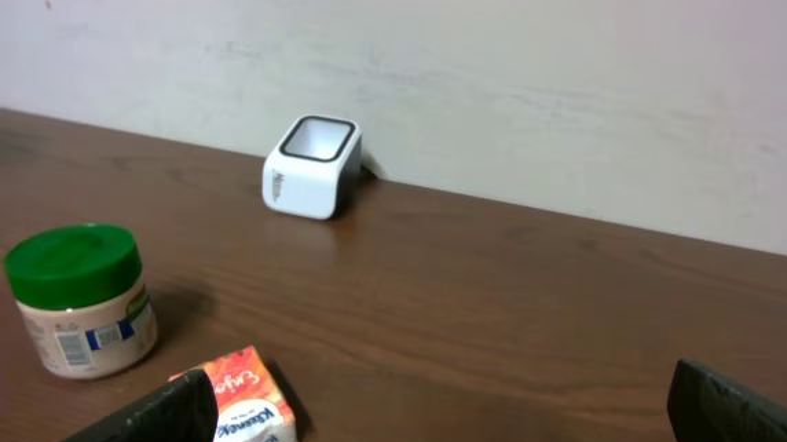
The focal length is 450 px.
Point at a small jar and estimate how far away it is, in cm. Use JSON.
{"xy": [74, 265], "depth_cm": 25.8}
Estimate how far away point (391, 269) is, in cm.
43.8
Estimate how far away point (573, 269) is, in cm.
47.8
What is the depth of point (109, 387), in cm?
28.2
